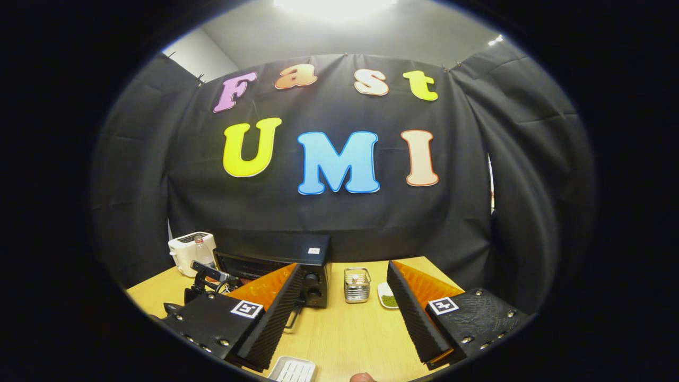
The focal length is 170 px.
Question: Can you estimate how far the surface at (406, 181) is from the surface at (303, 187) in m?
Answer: approx. 0.430 metres

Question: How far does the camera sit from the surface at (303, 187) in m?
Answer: approx. 0.689 metres

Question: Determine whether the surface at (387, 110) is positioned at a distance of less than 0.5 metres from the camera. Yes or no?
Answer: no

